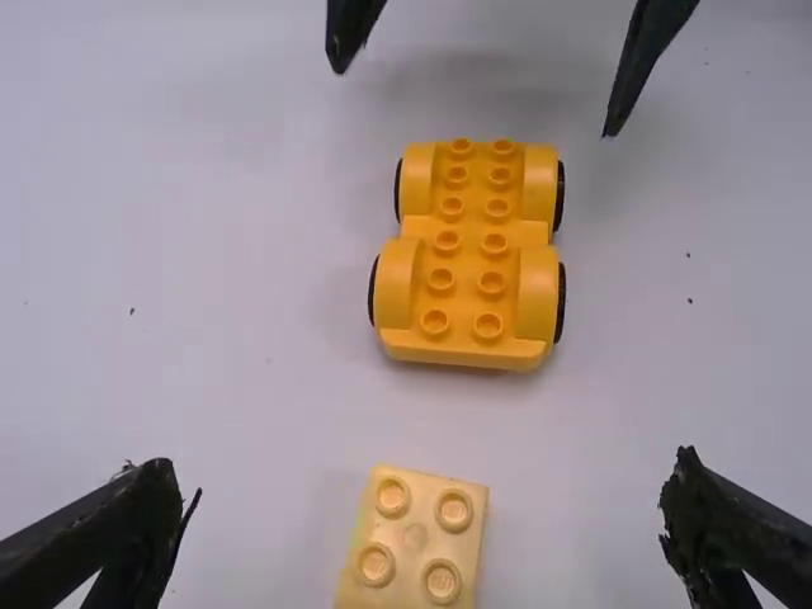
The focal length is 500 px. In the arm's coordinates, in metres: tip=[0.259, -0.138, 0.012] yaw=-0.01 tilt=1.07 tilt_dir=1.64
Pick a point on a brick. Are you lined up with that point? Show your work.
Brick: pixel (415, 542)
Spot straight below the gripper: (441, 526)
Error right in the picture ~ -0.006 m
Error up in the picture ~ -0.003 m
Picture right, in the arm's axes = (cos(yaw), sin(yaw)) = (cos(-0.01), sin(-0.01)) = (1.000, -0.010)
Picture up, in the arm's axes = (-sin(yaw), cos(yaw)) = (0.010, 1.000)
Move = error right * picture right + error up * picture up = -0.006 * (1.000, -0.010) + (-0.003) * (0.010, 1.000) = (-0.006, -0.003) m
Goal = tip + move = (0.259, -0.138) + (-0.006, -0.003) = (0.253, -0.141) m
Length of the move = sqrt((-0.006)**2 + (-0.003)**2) = 0.007 m
Lined up (within 0.02 m)? 0.007 < 0.02, so yes
